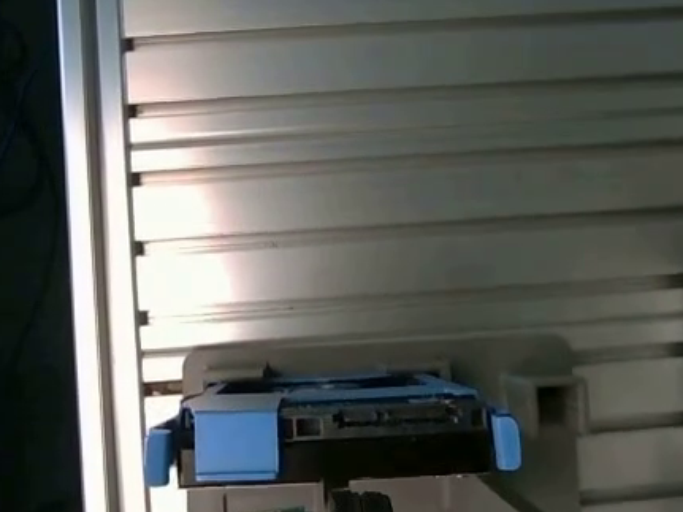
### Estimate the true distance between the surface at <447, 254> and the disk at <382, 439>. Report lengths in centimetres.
18.1 cm.

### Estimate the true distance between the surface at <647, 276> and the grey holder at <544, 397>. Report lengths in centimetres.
9.8 cm.

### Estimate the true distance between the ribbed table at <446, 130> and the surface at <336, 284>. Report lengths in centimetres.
11.0 cm.

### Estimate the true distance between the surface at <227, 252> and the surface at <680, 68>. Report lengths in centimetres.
29.0 cm.

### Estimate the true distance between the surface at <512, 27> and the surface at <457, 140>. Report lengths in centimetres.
7.6 cm.

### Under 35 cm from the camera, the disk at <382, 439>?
Yes.

